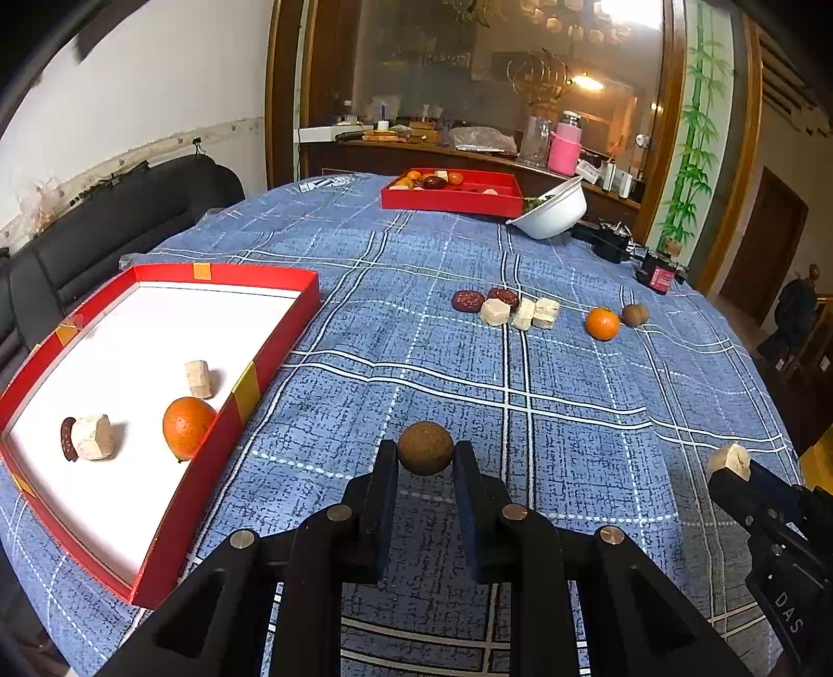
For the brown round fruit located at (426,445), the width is 2 centimeters.
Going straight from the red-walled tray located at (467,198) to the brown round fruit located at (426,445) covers 47 centimeters.
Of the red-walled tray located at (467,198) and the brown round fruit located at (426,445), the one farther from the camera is the red-walled tray.
